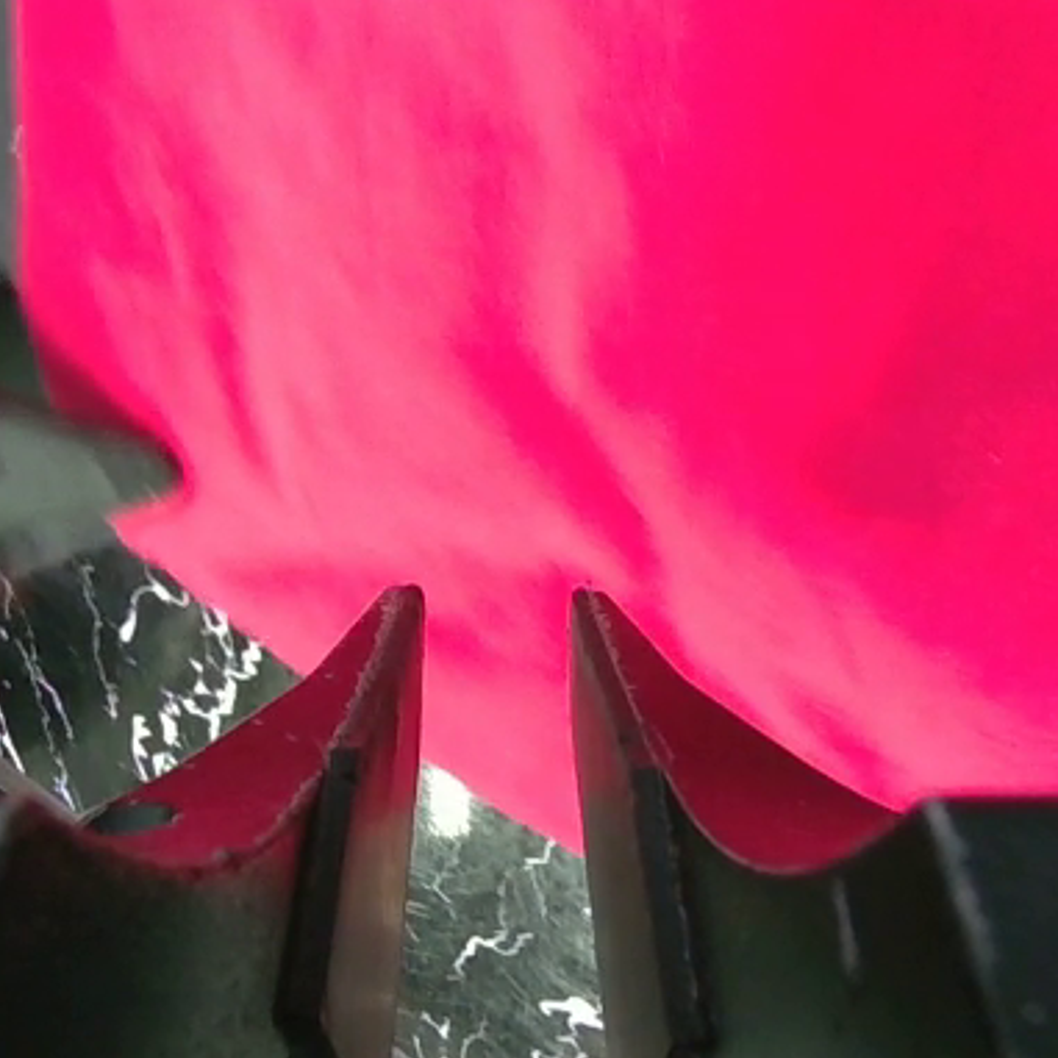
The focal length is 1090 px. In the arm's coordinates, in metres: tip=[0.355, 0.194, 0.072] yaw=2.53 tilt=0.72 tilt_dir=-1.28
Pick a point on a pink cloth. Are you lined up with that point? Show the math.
Pink cloth: at (812, 223)
Where the gripper would land if it went straight down: (648, 488)
Error right in the picture ≈ 0.021 m
Error up in the picture ≈ 0.045 m
Picture right, in the arm's axes = (cos(yaw), sin(yaw)) = (cos(2.53), sin(2.53)) = (-0.819, 0.574)
Picture up, in the arm's axes = (-sin(yaw), cos(yaw)) = (-0.574, -0.819)
Move = error right * picture right + error up * picture up = 0.021 * (-0.819, 0.574) + 0.045 * (-0.574, -0.819) = (-0.043, -0.025) m
Goal = tip + move = (0.355, 0.194) + (-0.043, -0.025) = (0.312, 0.169) m
Length of the move = sqrt((-0.043)^2 + (-0.025)^2) = 0.050 m
Lined up (within 0.02 m)? 0.050 >= 0.02, so no
